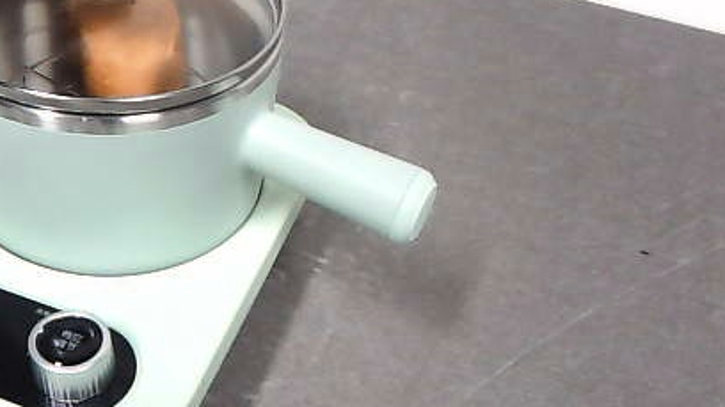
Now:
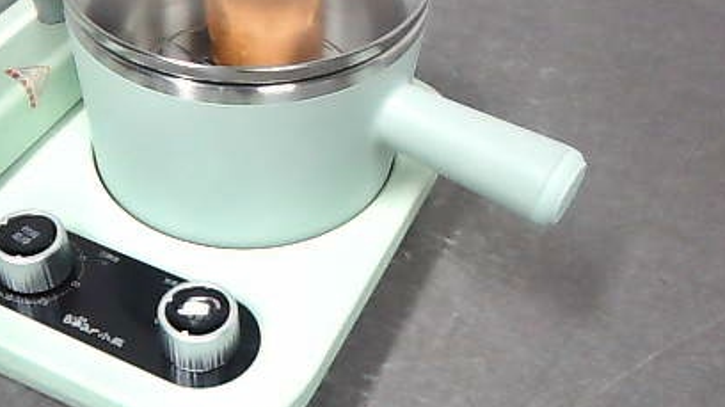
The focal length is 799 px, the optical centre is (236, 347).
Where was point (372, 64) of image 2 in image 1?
[232, 93]
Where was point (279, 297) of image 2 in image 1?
[154, 323]
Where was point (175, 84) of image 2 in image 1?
[36, 115]
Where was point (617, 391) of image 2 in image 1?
[481, 397]
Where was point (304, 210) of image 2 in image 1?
[175, 236]
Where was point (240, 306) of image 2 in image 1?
[114, 334]
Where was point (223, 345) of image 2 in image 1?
[97, 374]
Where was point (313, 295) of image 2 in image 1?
[188, 320]
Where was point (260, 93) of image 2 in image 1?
[124, 122]
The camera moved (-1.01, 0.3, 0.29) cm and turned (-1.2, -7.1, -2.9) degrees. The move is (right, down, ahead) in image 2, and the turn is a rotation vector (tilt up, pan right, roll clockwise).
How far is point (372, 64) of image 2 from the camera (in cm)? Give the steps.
Match in image 1: (232, 93)
Lens distortion: small
Corrected for the turn = (232, 93) rotated by (1.2, 7.1, 2.9) degrees = (345, 75)
Parallax in x = 345 - 372 = -27 px
Pixels from centre = 345 - 236 = 109 px
Depth = (focal length × move right - pixels from centre × move ahead) / parallax = (799 × (-1.01) - 109 × 0.29) / (-27) = (-806.99 - 31.61) / (-27) = -838.6 / (-27) = 31.1 cm
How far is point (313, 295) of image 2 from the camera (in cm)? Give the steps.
Match in image 1: (188, 320)
Lens distortion: small
Corrected for the turn = (188, 320) rotated by (1.2, 7.1, 2.9) degrees = (289, 303)
Parallax in x = 289 - 313 = -24 px
Pixels from centre = 289 - 236 = 53 px
Depth = (focal length × move right - pixels from centre × move ahead) / parallax = (799 × (-1.01) - 53 × 0.29) / (-24) = (-806.99 - 15.37) / (-24) = -822.36 / (-24) = 34.3 cm
